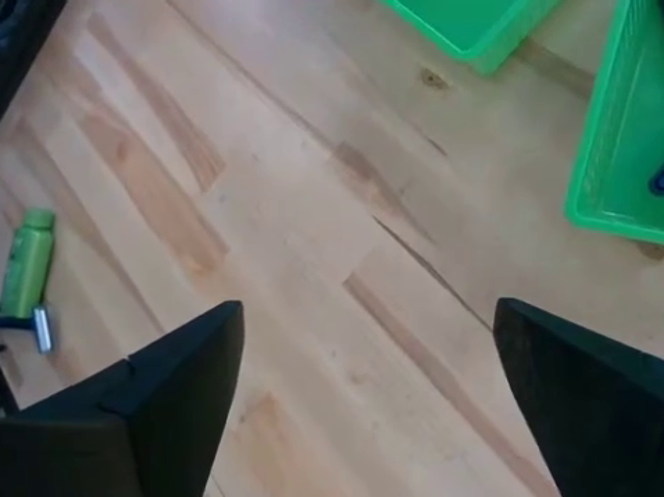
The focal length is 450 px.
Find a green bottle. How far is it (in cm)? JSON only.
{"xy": [35, 238], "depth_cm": 40.3}
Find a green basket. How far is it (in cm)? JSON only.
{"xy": [642, 122], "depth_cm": 21.4}
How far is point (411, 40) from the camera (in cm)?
27.4
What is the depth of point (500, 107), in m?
0.25
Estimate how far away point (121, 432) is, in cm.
5.5
